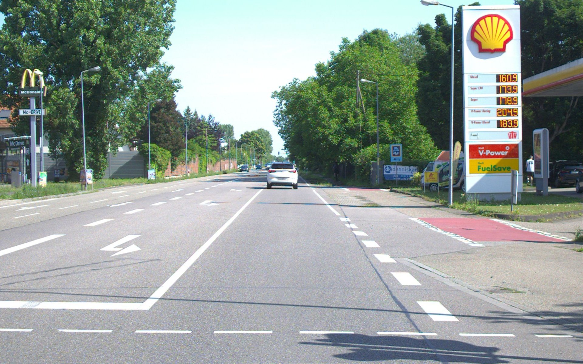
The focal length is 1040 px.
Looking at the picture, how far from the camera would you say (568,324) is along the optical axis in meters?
10.2

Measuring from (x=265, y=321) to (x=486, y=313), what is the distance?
2.45 metres

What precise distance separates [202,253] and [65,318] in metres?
7.22

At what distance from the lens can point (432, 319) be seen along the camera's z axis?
33.8 feet

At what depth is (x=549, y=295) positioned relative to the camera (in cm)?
1217

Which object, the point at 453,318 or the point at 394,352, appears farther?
the point at 453,318

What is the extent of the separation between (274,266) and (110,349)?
6.71 meters

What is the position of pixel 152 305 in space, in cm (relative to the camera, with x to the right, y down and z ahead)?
(-145, 133, 1101)

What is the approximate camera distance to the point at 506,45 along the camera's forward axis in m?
36.8

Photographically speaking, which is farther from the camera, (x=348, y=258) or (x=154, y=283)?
(x=348, y=258)

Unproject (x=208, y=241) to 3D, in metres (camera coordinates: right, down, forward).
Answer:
(-1.52, 1.18, 19.42)

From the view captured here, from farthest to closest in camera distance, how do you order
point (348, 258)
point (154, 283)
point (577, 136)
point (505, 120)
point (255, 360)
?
point (577, 136) → point (505, 120) → point (348, 258) → point (154, 283) → point (255, 360)

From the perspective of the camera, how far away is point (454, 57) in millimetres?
67093

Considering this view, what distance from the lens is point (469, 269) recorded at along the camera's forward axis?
48.9 feet

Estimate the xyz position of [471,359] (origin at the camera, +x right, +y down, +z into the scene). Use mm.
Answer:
(1430, 1416, 8187)

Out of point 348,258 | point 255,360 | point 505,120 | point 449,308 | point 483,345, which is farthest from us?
point 505,120

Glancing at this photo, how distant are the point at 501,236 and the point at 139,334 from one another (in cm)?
1405

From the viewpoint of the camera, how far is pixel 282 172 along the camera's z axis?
6053 cm

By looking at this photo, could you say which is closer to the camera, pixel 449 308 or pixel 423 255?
pixel 449 308

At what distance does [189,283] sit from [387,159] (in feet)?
191

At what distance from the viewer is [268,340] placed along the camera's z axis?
8815 millimetres

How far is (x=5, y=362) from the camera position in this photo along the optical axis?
7.97m

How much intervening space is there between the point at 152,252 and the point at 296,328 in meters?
7.97
